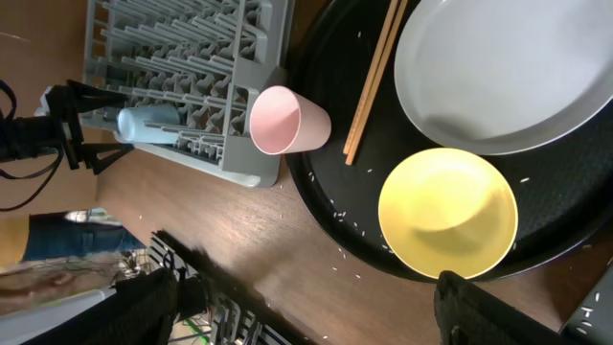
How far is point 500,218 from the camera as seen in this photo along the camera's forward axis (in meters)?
0.292

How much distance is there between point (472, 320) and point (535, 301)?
0.288 metres

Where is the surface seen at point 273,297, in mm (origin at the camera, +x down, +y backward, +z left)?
(194, -475, 46)

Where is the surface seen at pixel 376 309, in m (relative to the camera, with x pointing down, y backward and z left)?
(0.167, -0.376, -0.089)

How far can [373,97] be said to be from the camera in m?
0.372

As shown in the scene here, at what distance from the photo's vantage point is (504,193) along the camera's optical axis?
0.882 ft

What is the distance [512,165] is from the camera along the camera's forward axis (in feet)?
0.960

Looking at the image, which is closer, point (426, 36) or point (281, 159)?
point (426, 36)

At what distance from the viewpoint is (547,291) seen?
0.280 metres

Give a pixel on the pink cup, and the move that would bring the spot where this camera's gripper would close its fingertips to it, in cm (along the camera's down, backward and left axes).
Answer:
(288,121), offset (-9.8, -29.9, 1.9)

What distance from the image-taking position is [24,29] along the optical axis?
67.0 cm

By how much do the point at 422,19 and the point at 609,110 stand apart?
0.602 feet

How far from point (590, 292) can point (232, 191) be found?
0.458m

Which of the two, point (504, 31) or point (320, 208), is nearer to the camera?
point (504, 31)

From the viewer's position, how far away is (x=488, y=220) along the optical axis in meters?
0.301

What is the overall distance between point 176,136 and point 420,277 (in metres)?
0.469

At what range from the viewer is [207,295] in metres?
0.521

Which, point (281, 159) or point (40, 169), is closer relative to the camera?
point (281, 159)
